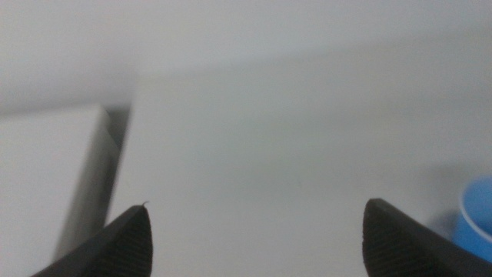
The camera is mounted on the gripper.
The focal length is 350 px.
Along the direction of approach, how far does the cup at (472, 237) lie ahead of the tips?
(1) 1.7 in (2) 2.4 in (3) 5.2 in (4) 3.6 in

3

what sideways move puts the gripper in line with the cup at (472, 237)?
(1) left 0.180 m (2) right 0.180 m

2

